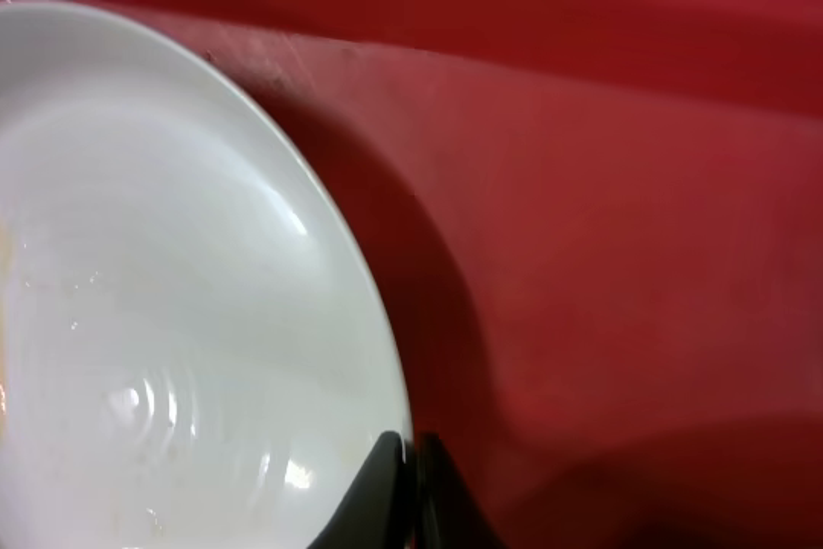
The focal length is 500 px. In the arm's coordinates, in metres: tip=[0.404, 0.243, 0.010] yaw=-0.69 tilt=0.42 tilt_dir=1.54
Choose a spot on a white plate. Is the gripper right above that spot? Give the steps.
White plate: pixel (165, 395)
Spot straight below the gripper: (430, 419)
Error right in the picture ~ -0.068 m
Error up in the picture ~ -0.001 m
Picture right, in the arm's axes = (cos(yaw), sin(yaw)) = (cos(-0.69), sin(-0.69)) = (0.771, -0.637)
Picture up, in the arm's axes = (-sin(yaw), cos(yaw)) = (0.637, 0.771)
Move = error right * picture right + error up * picture up = -0.068 * (0.771, -0.637) + (-0.001) * (0.637, 0.771) = (-0.053, 0.043) m
New position = tip + move = (0.404, 0.243) + (-0.053, 0.043) = (0.351, 0.286) m
Distance to move = sqrt((-0.053)**2 + 0.043**2) = 0.068 m
Lined up (within 0.02 m)? 0.068 >= 0.02, so no
